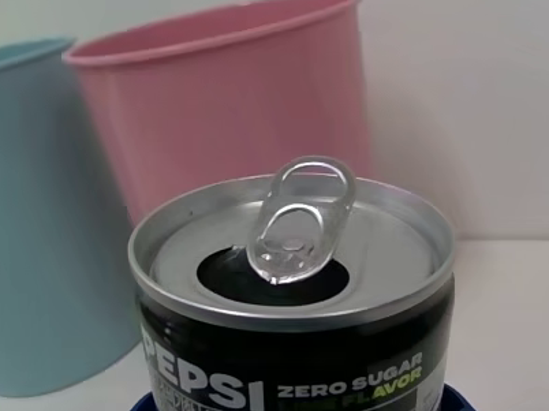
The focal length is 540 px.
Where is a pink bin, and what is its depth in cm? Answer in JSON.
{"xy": [164, 111], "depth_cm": 23.3}
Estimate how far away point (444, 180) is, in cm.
42.9
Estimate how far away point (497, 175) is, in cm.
41.3
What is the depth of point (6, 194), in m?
0.311
